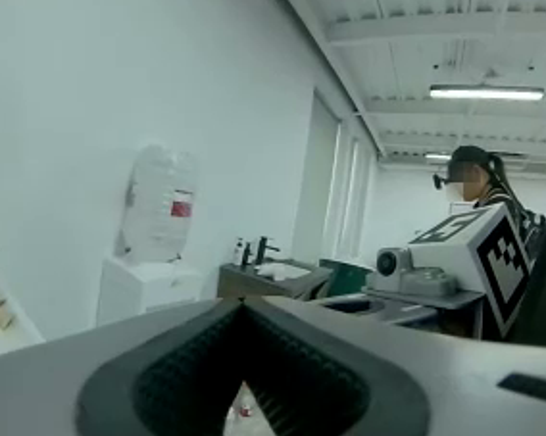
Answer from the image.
**Need to know how much deeper the spot at pixel x=266, y=233 is than the spot at pixel x=204, y=133.
(A) 0.75 m
(B) 0.51 m**
(A) 0.75 m

**camera to the spot at pixel x=322, y=279 longer than camera to the spot at pixel x=500, y=269?
(A) Yes
(B) No**
(A) Yes

**what is distance of the spot at pixel x=493, y=27 to the camera
(A) 3.23 m
(B) 11.88 m
(C) 6.19 m
(D) 1.68 m**
(D) 1.68 m

**Looking at this photo, what's the depth of the spot at pixel x=198, y=233?
(A) 3.36 m
(B) 1.57 m**
(B) 1.57 m

**Work out how far the spot at pixel x=266, y=233 is from the spot at pixel x=500, y=269.
(A) 11.13 m
(B) 6.34 m
(C) 3.61 m
(D) 2.06 m**
(D) 2.06 m

**Find the depth of the spot at pixel x=58, y=173.
(A) 0.85 m
(B) 1.85 m
(C) 4.01 m**
(A) 0.85 m

